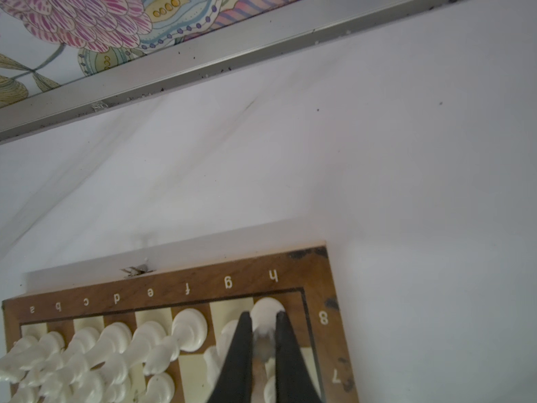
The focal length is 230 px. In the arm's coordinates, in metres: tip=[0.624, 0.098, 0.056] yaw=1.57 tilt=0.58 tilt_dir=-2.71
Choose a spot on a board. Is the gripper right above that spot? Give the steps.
Board: at (221, 289)
Spot straight below the gripper: (268, 308)
Gap right in the image ≈ -0.027 m
Gap up in the image ≈ 0.004 m
Image right, in the arm's axes = (cos(yaw), sin(yaw)) = (cos(1.57), sin(1.57)) = (0.001, 1.000)
Image up, in the arm's axes = (-sin(yaw), cos(yaw)) = (-1.000, 0.001)
Move = gap right · image right + gap up · image up = -0.027 · (0.001, 1.000) + 0.004 · (-1.000, 0.001) = (-0.004, -0.027) m
Target = tip + move = (0.624, 0.098) + (-0.004, -0.027) = (0.620, 0.071) m
Length of the move = √((-0.004)² + (-0.027)²) = 0.027 m
Lined up (within 0.02 m)? 0.027 ≥ 0.02, so no
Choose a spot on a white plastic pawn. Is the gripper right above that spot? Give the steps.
White plastic pawn: at (187, 339)
Spot straight below the gripper: (268, 308)
Gap right in the image ≈ -0.041 m
Gap up in the image ≈ -0.016 m
Image right, in the arm's axes = (cos(yaw), sin(yaw)) = (cos(1.57), sin(1.57)) = (0.001, 1.000)
Image up, in the arm's axes = (-sin(yaw), cos(yaw)) = (-1.000, 0.001)
Move = gap right · image right + gap up · image up = -0.041 · (0.001, 1.000) + (-0.016) · (-1.000, 0.001) = (0.016, -0.041) m
Target = tip + move = (0.624, 0.098) + (0.016, -0.041) = (0.640, 0.057) m
Length of the move = √(0.016² + (-0.041)²) = 0.044 m
Lined up (within 0.02 m)? 0.044 ≥ 0.02, so no
